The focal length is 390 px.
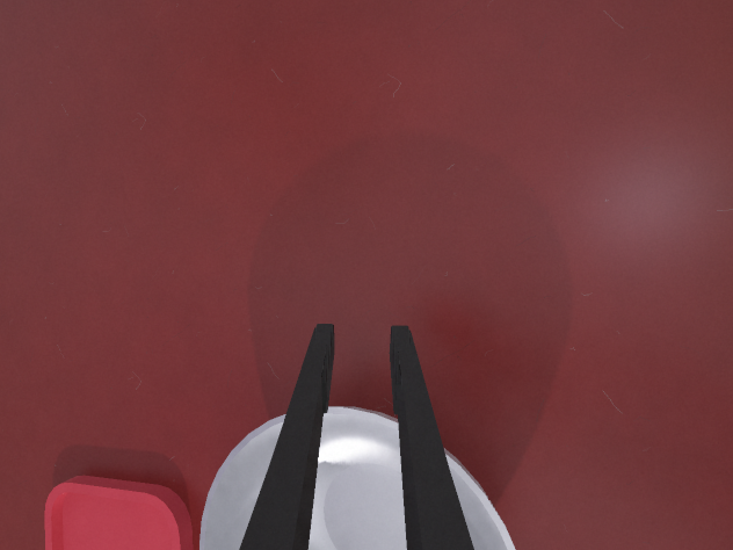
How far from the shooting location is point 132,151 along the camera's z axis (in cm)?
28.6

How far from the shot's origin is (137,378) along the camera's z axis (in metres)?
0.282

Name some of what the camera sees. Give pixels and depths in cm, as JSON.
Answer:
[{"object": "bowl", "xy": [342, 490], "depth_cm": 22.9}]

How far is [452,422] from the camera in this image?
0.704ft

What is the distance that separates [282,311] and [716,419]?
0.226m

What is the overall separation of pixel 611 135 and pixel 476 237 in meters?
0.080

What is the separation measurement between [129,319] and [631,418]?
316 mm

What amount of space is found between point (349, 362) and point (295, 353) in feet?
0.119

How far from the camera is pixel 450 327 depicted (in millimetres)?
216

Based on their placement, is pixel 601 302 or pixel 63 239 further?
pixel 63 239

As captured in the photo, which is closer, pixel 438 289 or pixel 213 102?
pixel 438 289

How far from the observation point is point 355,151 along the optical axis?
9.20 inches

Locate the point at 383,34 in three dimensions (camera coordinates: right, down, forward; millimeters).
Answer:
(10, -140, 229)

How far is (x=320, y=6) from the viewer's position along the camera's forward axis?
0.242 m

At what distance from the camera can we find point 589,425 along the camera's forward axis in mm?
195

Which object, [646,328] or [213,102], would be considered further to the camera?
[213,102]

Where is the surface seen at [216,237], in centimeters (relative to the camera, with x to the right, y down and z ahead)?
(-10.0, -2.5, 26.3)

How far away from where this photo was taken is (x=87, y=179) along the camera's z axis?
299 mm
